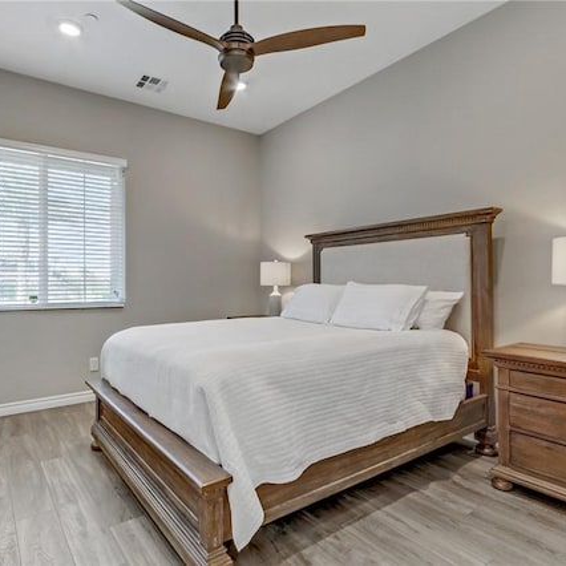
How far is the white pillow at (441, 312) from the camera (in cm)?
280.9
